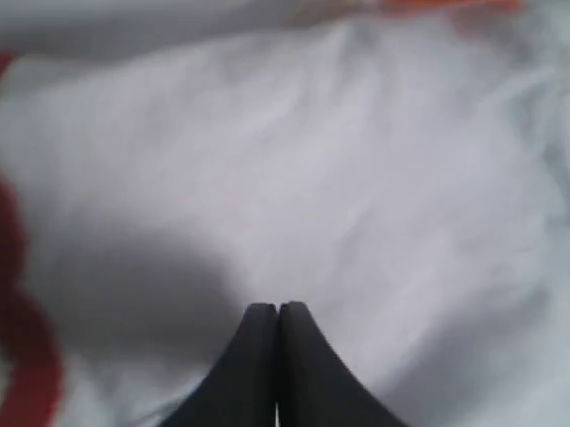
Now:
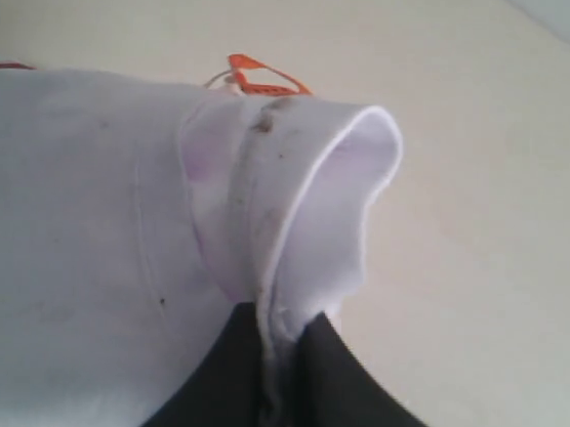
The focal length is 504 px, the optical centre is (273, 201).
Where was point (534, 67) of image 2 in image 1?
out of view
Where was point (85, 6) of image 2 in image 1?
out of view
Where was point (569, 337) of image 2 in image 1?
[542, 273]
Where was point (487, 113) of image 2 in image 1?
out of view
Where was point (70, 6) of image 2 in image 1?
out of view
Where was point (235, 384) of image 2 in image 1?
on the gripper
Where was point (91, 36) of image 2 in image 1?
out of view
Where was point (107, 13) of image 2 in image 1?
out of view
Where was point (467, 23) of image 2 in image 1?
out of view
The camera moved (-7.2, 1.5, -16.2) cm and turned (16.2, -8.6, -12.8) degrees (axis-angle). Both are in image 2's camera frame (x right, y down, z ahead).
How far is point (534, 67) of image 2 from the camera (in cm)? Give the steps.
Same point in image 1: out of view, so can't triangulate
Estimated depth ≈ 35.1 cm
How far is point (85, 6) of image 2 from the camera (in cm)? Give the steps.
Same point in image 1: out of view, so can't triangulate
Estimated depth ≈ 33.0 cm
